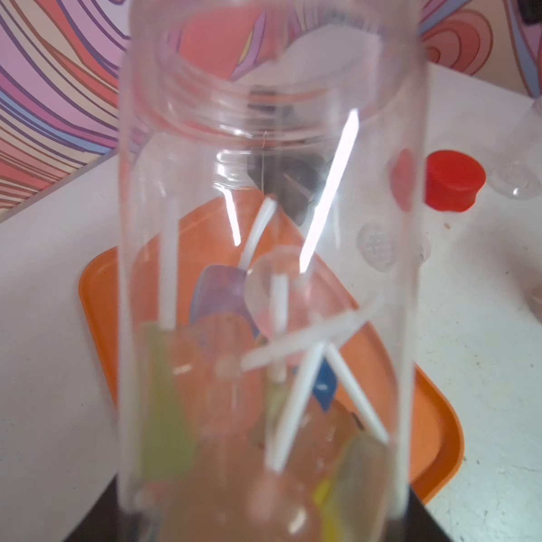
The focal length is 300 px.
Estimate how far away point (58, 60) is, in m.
0.35
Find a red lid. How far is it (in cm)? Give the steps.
Position in the image: (454, 172)
Endpoints: (454, 210), (456, 151)
Apparent size = sqrt((456 - 454)^2 + (210 - 151)^2) = 59 px
Actual size ≈ 7.0 cm
Depth = focal length * actual size / apparent size = 300 * 7.0 / 59 = 35.6 cm
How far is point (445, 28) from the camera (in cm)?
54.0
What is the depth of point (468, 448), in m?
0.23
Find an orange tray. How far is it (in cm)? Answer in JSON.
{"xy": [436, 432], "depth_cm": 23.4}
